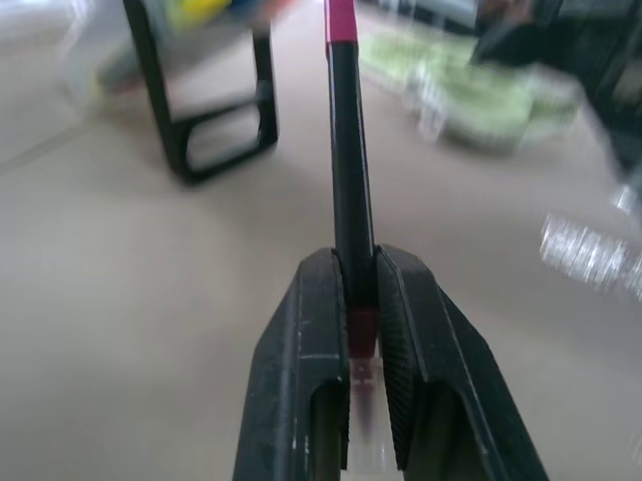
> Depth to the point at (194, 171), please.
Approx. 8.8in.
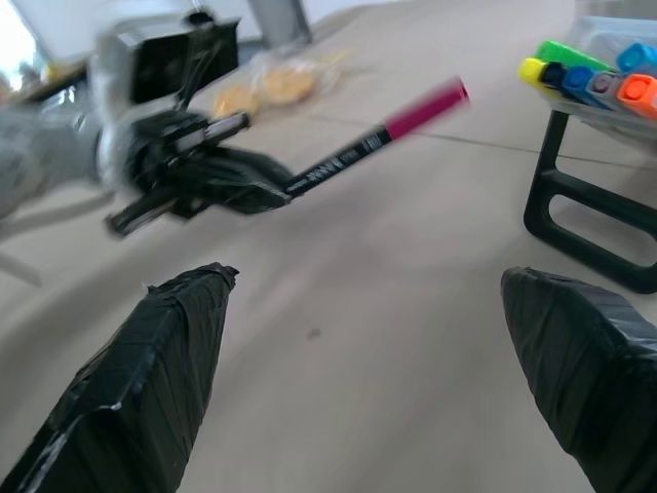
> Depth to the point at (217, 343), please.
Approx. 3.6in.
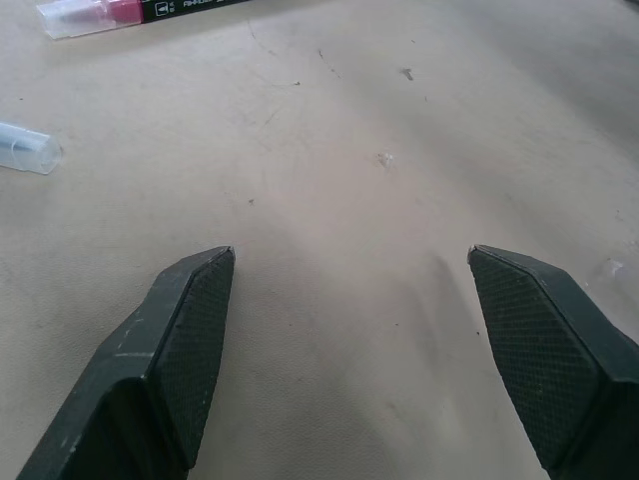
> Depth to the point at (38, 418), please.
Approx. 3.2in.
